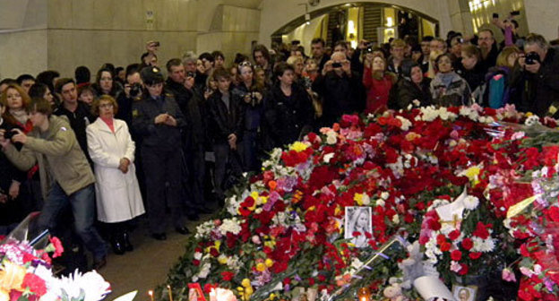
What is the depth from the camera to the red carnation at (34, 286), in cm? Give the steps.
Edges: (24, 276), (46, 292)
Physical size parallel to the image plane: about 7.9 cm
Apparent size = sqrt((46 - 24)^2 + (292 - 276)^2) = 27 px
Focal length: about 850 px
Depth = focal length * physical size / apparent size = 850 * 7.9 / 27 = 248.7 cm
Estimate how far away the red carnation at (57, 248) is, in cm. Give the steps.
Edges: (55, 236), (58, 257)
Physical size parallel to the image plane: about 7.3 cm
Apparent size = sqrt((58 - 55)^2 + (257 - 236)^2) = 21 px
Depth = focal length * physical size / apparent size = 850 * 7.3 / 21 = 295.5 cm
